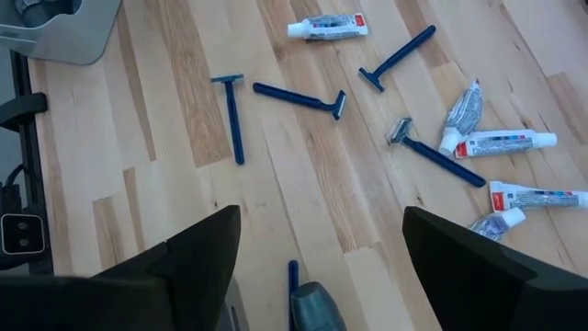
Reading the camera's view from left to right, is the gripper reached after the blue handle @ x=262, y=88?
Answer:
yes
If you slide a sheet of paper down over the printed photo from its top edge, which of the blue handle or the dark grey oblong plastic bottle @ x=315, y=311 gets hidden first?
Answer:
the blue handle
